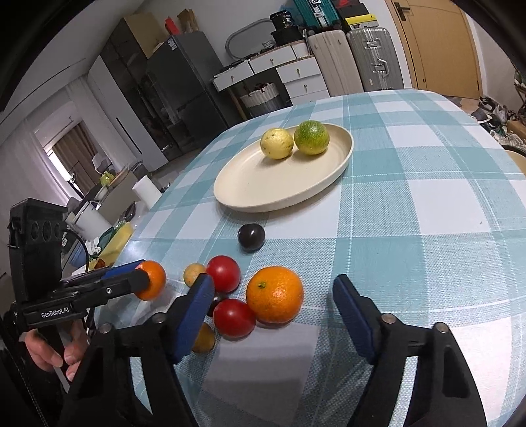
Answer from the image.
Tearing strips off a print of this image starting at its bottom, which of the pale fruit at (276, 144) or the small orange fruit at (274, 291) is torn away first? the small orange fruit
Would the lens need a shorter focus distance for the pale fruit at (276, 144) than for the small orange fruit at (274, 291)? no
To crop the pale fruit at (276, 144) out of the photo while keeping the small orange fruit at (274, 291), which edge should you trim from: bottom or top? top
If a photographer sorted just the small orange fruit at (274, 291) and the pale fruit at (276, 144) into near and far layers, would the pale fruit at (276, 144) go in the foreground or the background? the background
